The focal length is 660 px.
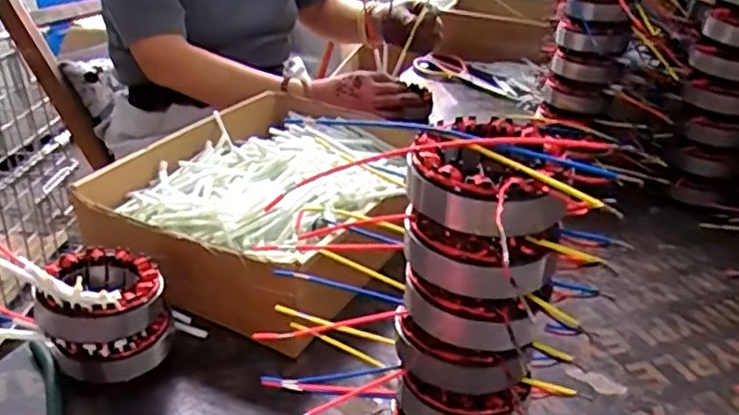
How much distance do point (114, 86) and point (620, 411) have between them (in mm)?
993

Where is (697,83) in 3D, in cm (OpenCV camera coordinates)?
(36.7, -13.9, 74.2)

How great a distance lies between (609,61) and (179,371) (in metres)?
0.615

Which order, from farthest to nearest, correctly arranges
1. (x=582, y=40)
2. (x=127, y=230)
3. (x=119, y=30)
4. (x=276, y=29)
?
(x=276, y=29) > (x=119, y=30) > (x=582, y=40) > (x=127, y=230)

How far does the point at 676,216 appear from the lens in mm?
784

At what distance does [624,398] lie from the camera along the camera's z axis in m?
0.521

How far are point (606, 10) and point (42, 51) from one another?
0.922m

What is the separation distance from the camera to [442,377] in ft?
1.323

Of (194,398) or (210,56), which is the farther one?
(210,56)

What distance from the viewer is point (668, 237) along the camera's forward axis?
744mm

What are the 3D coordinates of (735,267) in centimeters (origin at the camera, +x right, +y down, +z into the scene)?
(38.0, 6.3, 68.8)

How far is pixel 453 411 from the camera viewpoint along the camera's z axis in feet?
1.333

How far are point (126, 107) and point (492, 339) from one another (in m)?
0.897

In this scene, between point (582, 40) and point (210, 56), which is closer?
point (582, 40)

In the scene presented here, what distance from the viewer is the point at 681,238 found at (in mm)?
740

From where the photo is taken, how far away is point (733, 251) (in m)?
0.713

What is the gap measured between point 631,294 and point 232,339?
1.250ft

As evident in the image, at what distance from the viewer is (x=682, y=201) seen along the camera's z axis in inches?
31.24

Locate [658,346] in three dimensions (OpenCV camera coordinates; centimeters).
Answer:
(25.2, 12.1, 57.7)

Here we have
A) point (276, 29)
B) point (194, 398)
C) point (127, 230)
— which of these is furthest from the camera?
point (276, 29)

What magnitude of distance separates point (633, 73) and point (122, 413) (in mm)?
813

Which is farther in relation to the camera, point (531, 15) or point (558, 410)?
point (531, 15)

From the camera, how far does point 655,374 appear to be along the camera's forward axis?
21.49 inches
